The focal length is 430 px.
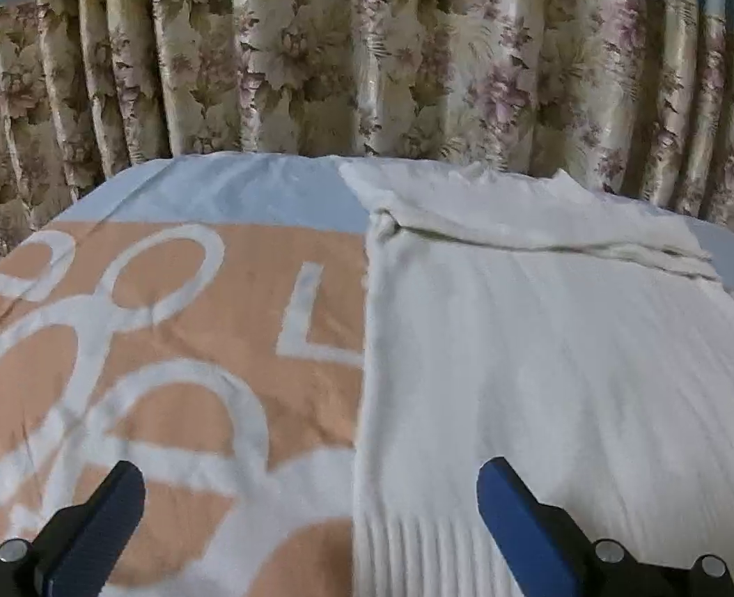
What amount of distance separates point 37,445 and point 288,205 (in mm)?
321

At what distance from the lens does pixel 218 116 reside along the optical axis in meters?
0.76

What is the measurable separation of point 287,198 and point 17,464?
1.159 ft

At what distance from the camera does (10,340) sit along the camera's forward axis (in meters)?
0.22

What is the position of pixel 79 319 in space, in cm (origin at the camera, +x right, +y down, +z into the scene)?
(-19.9, 1.1, 25.0)

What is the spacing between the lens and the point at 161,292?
0.928 ft

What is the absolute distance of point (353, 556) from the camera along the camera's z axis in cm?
13.9

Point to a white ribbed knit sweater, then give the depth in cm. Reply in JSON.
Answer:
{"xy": [550, 383], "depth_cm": 22.0}

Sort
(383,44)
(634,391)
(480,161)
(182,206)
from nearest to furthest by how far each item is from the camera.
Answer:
(634,391) → (182,206) → (383,44) → (480,161)

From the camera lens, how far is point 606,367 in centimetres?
23.3

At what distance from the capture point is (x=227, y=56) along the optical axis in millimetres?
712

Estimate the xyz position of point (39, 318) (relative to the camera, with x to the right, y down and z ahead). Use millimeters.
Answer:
(-238, 10, 247)

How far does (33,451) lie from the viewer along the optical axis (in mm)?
158

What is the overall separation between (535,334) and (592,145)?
0.61 metres

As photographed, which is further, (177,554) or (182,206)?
(182,206)

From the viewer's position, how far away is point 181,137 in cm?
72.7

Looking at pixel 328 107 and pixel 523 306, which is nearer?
pixel 523 306

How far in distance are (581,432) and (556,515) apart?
12.7cm
